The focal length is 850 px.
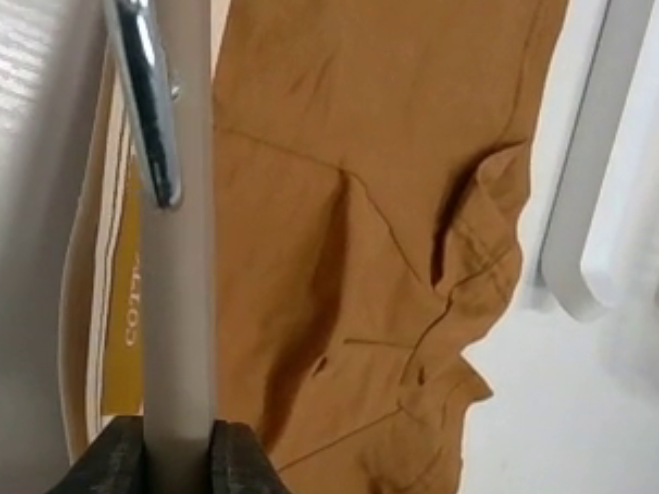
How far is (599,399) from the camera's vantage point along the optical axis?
0.52m

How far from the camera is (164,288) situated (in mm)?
122

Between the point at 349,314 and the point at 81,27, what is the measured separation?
0.13 metres

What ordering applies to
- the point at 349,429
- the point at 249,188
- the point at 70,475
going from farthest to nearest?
the point at 349,429, the point at 249,188, the point at 70,475

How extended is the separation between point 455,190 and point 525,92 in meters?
0.05

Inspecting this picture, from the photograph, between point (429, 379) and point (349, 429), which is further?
point (429, 379)

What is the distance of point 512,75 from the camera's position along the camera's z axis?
0.33 metres

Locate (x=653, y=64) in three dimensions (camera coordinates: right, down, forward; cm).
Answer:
(13.6, -7.6, 39.1)

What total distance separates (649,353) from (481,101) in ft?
1.06

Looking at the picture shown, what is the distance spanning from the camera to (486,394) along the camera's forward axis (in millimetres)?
376

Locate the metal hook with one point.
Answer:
(135,5)

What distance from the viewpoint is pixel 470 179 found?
12.56 inches

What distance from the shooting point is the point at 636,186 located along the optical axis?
47.4 cm

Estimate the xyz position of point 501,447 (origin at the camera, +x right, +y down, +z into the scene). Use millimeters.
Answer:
(85, 100, 428)

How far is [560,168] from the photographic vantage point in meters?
0.39

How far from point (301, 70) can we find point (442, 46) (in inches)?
2.73

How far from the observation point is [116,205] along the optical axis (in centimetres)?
19.1

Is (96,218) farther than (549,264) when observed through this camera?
No
